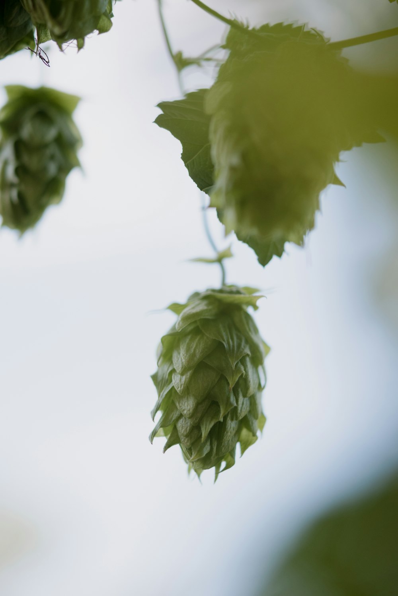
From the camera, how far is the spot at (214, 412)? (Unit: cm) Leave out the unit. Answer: 20.6
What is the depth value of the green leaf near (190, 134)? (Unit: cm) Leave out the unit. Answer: 19.7
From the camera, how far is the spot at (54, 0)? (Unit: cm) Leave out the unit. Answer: 16.7
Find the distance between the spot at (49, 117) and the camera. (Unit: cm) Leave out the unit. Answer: 27.0
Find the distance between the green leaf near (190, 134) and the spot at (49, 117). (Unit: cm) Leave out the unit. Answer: 9.0
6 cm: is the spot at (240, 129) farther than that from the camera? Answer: Yes.
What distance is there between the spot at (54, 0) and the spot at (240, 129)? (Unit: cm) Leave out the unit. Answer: 5.0
